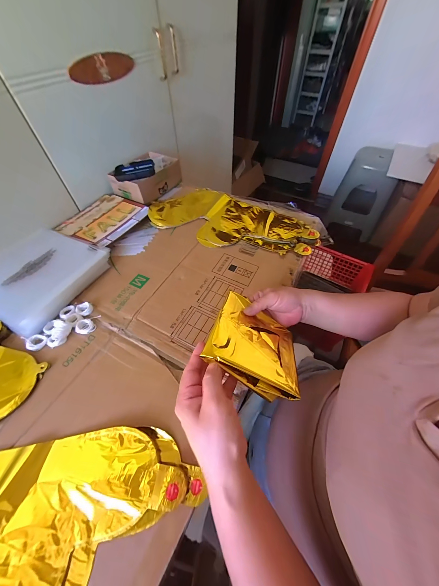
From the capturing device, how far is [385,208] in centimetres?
174.5

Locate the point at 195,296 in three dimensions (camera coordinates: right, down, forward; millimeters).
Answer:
(-50, 8, 450)

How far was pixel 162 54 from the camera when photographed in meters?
0.63

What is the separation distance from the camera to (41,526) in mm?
254

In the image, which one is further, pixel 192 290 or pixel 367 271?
pixel 367 271

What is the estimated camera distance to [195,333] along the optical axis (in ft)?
1.32

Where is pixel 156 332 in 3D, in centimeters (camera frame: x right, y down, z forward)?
(-11.6, 7.3, 40.3)

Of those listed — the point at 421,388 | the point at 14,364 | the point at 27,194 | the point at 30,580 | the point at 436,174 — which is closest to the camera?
the point at 421,388

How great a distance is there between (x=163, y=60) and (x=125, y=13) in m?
0.12

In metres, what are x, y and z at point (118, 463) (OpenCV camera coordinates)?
(-0.132, 0.223, 0.284)

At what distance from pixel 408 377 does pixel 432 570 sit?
0.12 m

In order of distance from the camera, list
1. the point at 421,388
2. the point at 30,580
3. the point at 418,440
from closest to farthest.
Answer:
the point at 418,440 < the point at 421,388 < the point at 30,580

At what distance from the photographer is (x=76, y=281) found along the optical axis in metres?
0.46

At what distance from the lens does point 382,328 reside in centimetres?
36.1

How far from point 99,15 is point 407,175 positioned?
1886mm

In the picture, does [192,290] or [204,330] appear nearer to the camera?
[204,330]

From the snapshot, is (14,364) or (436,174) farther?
(436,174)

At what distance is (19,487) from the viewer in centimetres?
27.3

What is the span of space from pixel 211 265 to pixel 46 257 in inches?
14.79

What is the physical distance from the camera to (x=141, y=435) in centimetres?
30.1

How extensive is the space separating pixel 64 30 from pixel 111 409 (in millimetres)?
1090

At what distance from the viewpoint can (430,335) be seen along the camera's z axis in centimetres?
20.5

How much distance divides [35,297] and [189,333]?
0.32 meters
